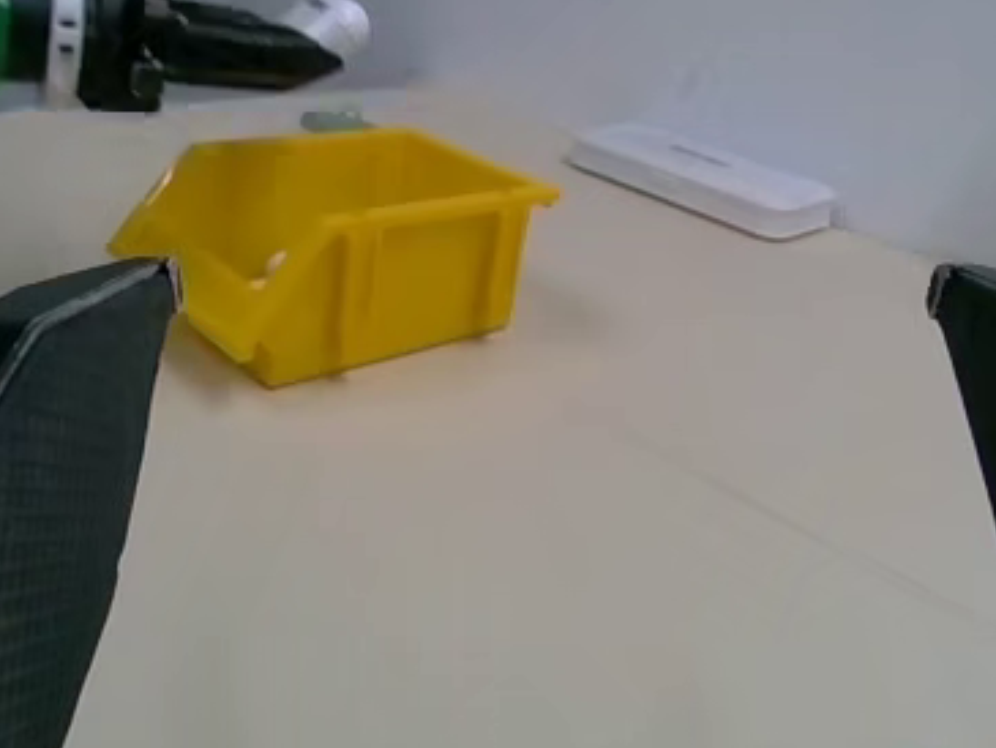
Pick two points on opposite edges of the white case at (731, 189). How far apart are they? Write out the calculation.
True size ≈ 20.0 cm
Endpoints: (580, 137), (827, 223)
Size in pixels = √((827 - 580)² + (223 - 137)²) = 262 px
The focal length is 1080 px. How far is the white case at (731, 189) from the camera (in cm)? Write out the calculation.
Depth = focal length × true size / size in pixels = 1080 × 20.0 / 262 = 82.4 cm
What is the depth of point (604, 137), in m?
0.867
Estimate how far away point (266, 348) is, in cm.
43.5
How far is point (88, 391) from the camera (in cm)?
7.9
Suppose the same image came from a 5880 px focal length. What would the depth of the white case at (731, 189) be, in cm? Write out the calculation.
Depth = focal length × true size / size in pixels = 5880 × 20.0 / 262 = 448.9 cm
